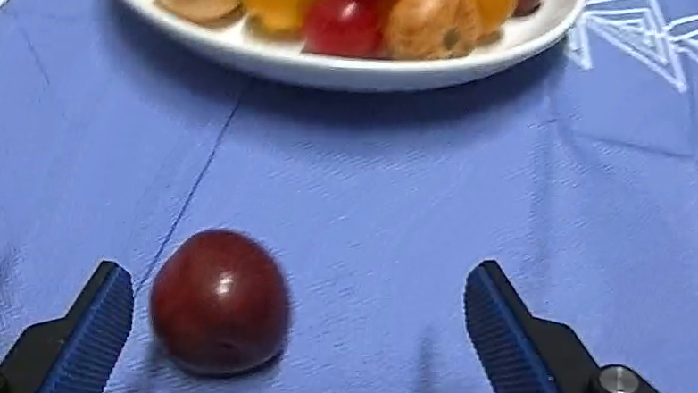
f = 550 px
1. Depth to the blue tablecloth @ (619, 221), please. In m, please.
0.189 m.
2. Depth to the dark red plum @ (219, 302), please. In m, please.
0.136 m.
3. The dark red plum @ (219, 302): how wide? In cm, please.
It's about 3.9 cm across.
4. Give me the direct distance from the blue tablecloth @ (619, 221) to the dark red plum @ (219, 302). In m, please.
I get 0.157 m.
